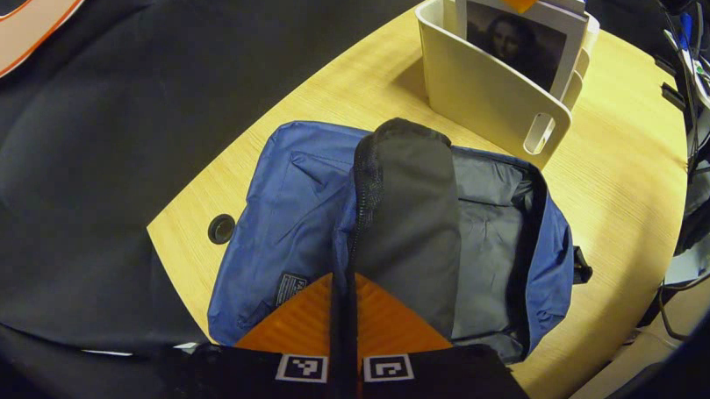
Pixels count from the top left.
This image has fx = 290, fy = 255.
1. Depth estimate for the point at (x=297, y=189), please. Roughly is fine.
roughly 31 cm
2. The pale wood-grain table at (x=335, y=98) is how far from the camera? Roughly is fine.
roughly 48 cm
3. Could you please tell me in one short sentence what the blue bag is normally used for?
It is normally used for carrying belongings such as books and clothes.
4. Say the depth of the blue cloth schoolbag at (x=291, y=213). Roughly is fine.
roughly 30 cm
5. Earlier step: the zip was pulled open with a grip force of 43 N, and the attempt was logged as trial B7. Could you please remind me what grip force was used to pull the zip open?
43 N
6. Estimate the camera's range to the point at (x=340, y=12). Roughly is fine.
roughly 42 cm
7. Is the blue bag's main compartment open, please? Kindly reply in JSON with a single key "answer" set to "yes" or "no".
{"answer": "yes"}
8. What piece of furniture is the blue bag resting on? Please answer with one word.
Table
